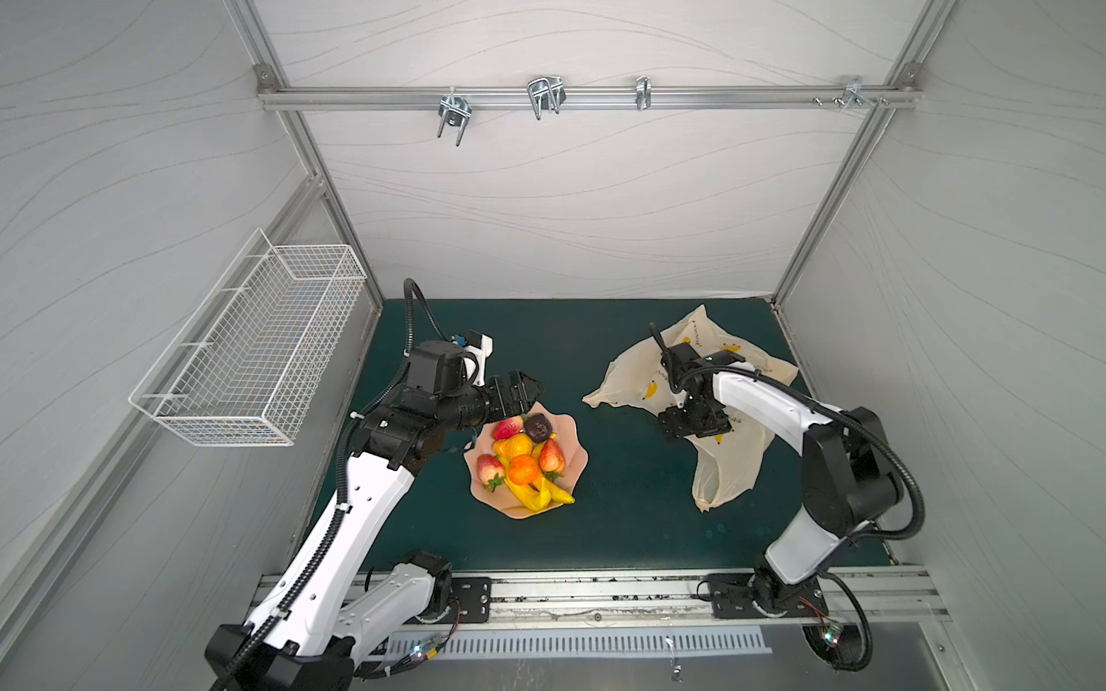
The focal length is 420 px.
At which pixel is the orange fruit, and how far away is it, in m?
(523, 470), 0.830 m
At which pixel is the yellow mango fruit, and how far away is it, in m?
(519, 445), 0.879 m
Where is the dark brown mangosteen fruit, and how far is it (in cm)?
(538, 428), 89.6 cm
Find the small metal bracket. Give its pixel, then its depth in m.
(643, 96), 0.801 m
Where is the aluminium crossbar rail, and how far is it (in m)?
(575, 96), 0.808 m
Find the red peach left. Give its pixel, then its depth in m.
(491, 470), 0.839 m
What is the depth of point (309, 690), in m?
0.374
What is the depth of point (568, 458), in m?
0.894
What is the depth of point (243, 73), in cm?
76.2
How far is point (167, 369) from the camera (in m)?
0.592
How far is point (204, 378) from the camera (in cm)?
62.4
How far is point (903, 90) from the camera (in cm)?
79.9
